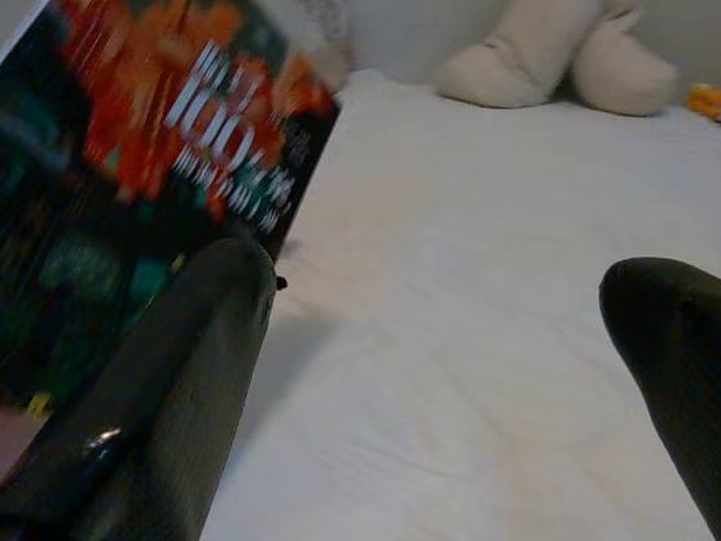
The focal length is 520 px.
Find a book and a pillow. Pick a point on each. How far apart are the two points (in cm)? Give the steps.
Book: pixel (163, 123), depth ~ 22.7 cm
Pillow: pixel (620, 87), depth ~ 97.5 cm
Offset in the image plane ~ 56.4 cm
Depth offset = 97.5 - 22.7 = 74.8 cm
Total distance = sqrt(offset in the image plane**2 + depth offset**2) = sqrt(56.4**2 + 74.8**2) = 93.7 cm
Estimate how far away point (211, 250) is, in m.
0.09
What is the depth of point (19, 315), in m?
0.19
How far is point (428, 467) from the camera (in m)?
0.29
